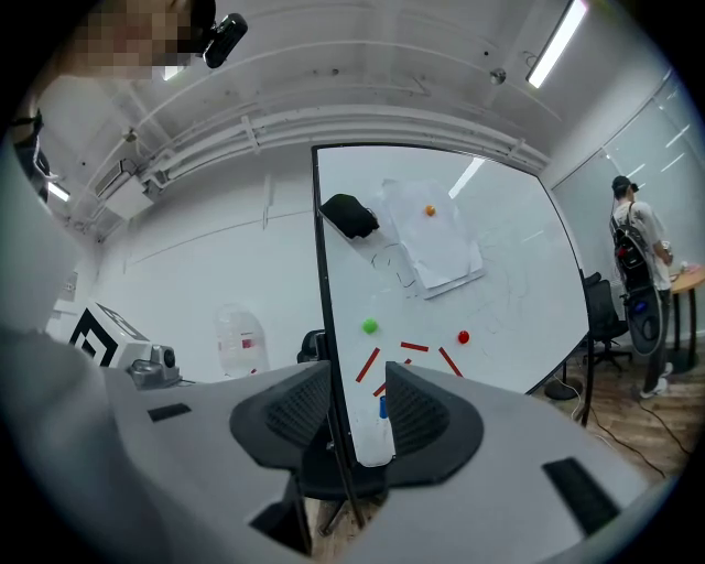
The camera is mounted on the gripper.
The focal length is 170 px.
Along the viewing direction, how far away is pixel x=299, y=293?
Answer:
48.6 in.
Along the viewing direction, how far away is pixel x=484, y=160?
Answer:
20.1 in.
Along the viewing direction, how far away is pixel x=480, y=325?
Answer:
13.6 in.
